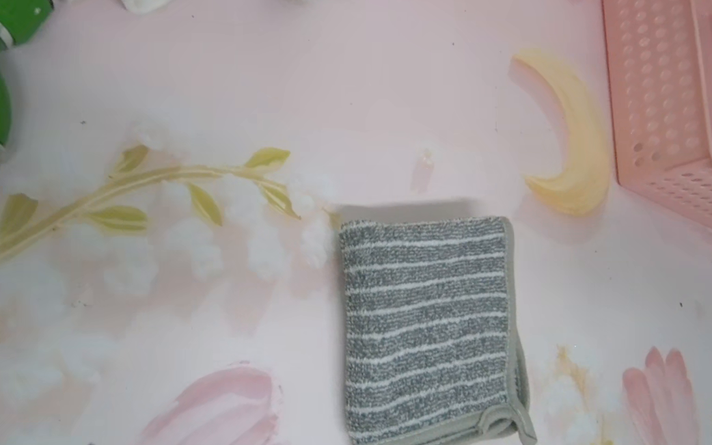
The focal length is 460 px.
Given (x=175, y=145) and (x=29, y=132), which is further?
(x=175, y=145)

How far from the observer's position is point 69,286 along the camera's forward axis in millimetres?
211

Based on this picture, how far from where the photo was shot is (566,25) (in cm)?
47.8

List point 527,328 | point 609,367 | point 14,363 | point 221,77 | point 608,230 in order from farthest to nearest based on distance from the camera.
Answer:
point 608,230 > point 609,367 > point 527,328 > point 221,77 > point 14,363

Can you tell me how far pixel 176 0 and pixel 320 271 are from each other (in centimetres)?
17.5

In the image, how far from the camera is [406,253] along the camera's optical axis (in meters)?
0.286

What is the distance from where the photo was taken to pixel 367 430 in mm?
260

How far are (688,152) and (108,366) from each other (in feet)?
1.505

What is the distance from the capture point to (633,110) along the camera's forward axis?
459 mm

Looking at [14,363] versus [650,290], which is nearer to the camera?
[14,363]

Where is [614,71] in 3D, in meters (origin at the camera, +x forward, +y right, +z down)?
(0.489, 0.267, -0.146)

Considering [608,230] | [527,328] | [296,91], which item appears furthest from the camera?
[608,230]

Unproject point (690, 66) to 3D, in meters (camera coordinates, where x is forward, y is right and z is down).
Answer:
(0.422, 0.296, -0.129)

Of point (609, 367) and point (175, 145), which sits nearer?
point (175, 145)

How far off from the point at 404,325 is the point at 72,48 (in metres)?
0.234

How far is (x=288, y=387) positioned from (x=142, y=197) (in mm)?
124

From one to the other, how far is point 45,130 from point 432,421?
0.260m

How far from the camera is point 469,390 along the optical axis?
11.75 inches

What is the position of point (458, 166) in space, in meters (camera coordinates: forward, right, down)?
(0.356, 0.078, -0.040)

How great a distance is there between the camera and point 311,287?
0.273 metres

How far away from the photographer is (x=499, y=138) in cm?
38.7

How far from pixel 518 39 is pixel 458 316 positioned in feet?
0.869

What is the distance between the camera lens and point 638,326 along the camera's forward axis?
423 millimetres
